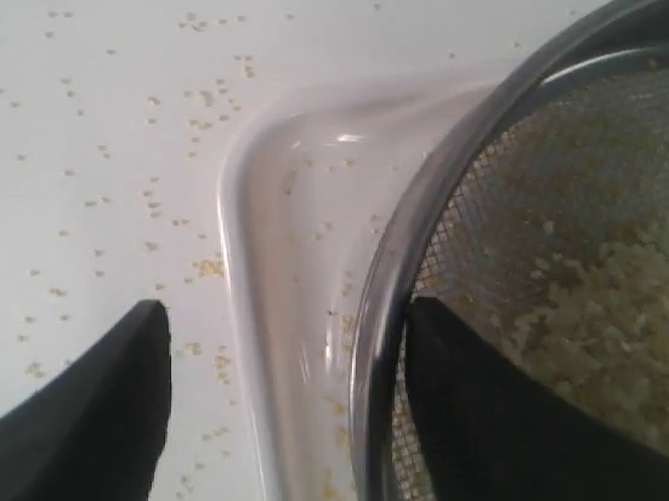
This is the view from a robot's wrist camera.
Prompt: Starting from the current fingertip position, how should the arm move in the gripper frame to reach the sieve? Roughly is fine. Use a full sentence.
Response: Using the gripper's own axes, the move from the fingertips to the sieve is 8 cm to the right, 2 cm up and 6 cm forward.

